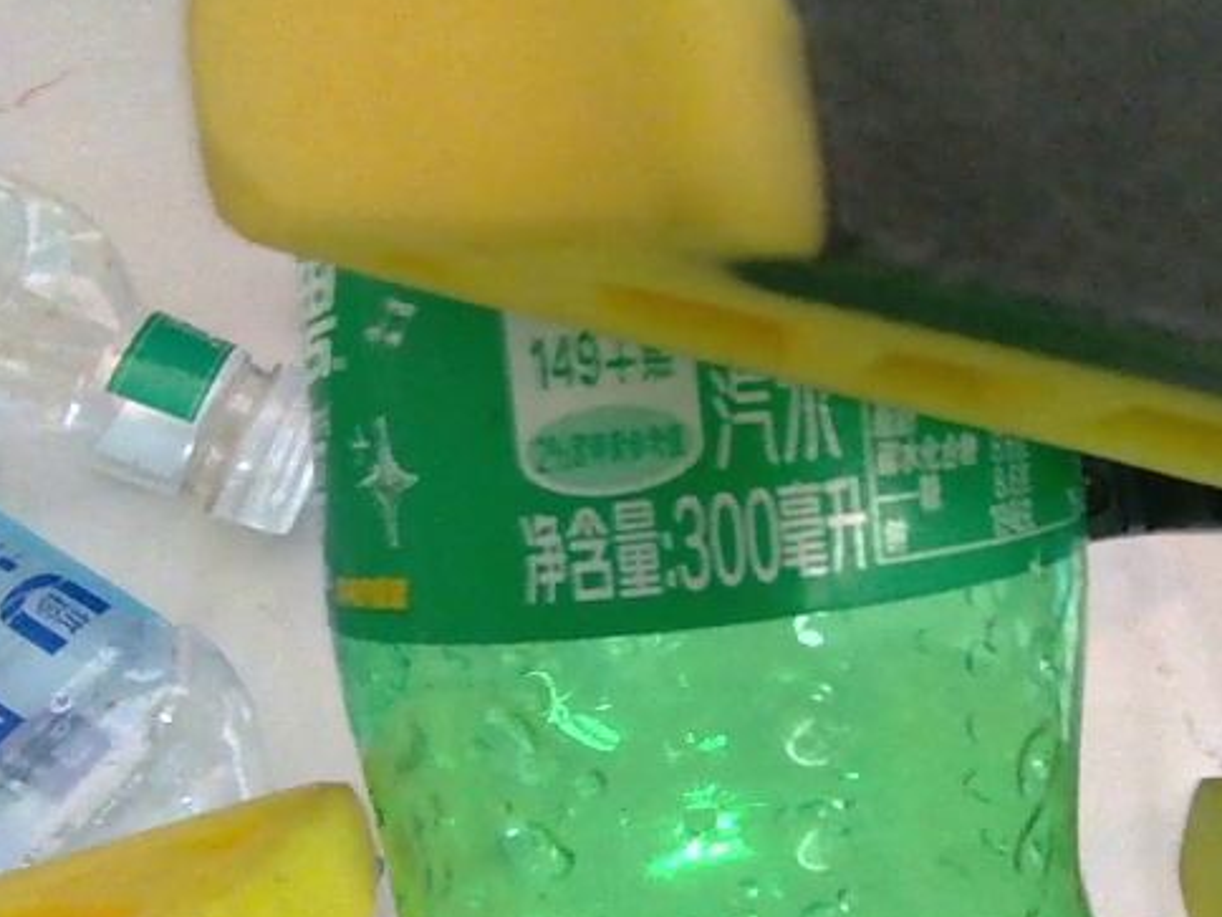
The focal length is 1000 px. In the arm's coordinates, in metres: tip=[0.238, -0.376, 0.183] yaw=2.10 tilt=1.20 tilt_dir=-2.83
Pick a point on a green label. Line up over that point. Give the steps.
Green label: at (170, 365)
Going straight down, the gripper lands at: (775, 833)
Offset right in the image ≈ -0.089 m
Offset up in the image ≈ 0.127 m
Image right, in the arm's axes = (cos(yaw), sin(yaw)) = (cos(2.10), sin(2.10)) = (-0.505, 0.863)
Image up, in the arm's axes = (-sin(yaw), cos(yaw)) = (-0.863, -0.505)
Move = offset right * image right + offset up * image up = -0.089 * (-0.505, 0.863) + 0.127 * (-0.863, -0.505) = (-0.065, -0.141) m
Target = tip + move = (0.238, -0.376) + (-0.065, -0.141) = (0.173, -0.517) m
Length of the move = sqrt((-0.065)^2 + (-0.141)^2) = 0.155 m
Lined up before the move (within 0.02 m)? 0.155 >= 0.02, so no
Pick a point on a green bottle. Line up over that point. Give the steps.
Green bottle: at (710, 647)
Going straight down, the gripper lands at: (775, 833)
Offset right in the image ≈ -0.020 m
Offset up in the image ≈ 0.001 m
Image right, in the arm's axes = (cos(yaw), sin(yaw)) = (cos(2.10), sin(2.10)) = (-0.505, 0.863)
Image up, in the arm's axes = (-sin(yaw), cos(yaw)) = (-0.863, -0.505)
Move = offset right * image right + offset up * image up = -0.020 * (-0.505, 0.863) + 0.001 * (-0.863, -0.505) = (0.009, -0.018) m
Target = tip + move = (0.238, -0.376) + (0.009, -0.018) = (0.247, -0.394) m
Length of the move = sqrt(0.009^2 + (-0.018)^2) = 0.02012 m
Lined up before the move (within 0.02 m)? 0.02012 >= 0.02, so no
